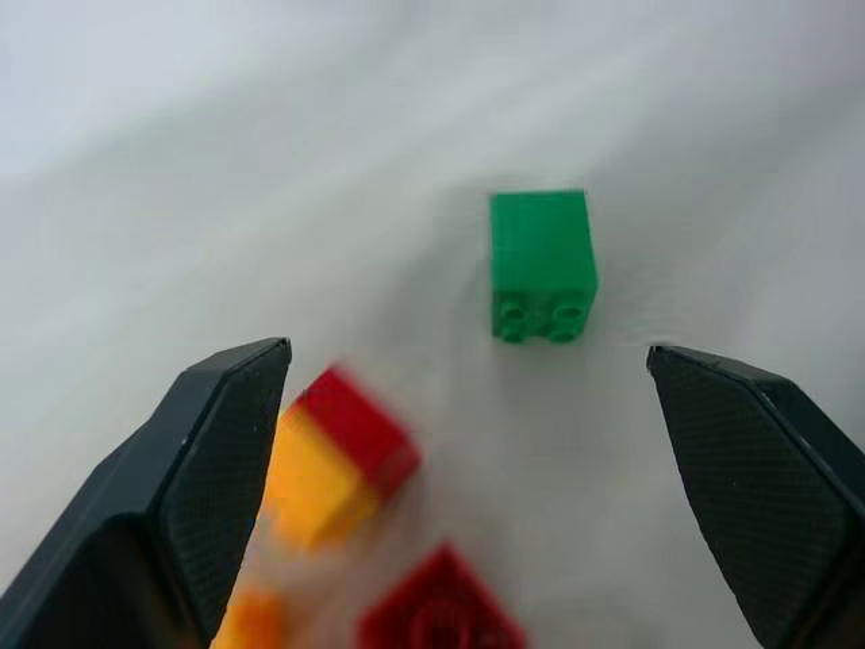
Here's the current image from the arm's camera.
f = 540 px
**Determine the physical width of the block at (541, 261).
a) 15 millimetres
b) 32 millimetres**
b

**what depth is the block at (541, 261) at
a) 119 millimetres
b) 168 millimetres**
b

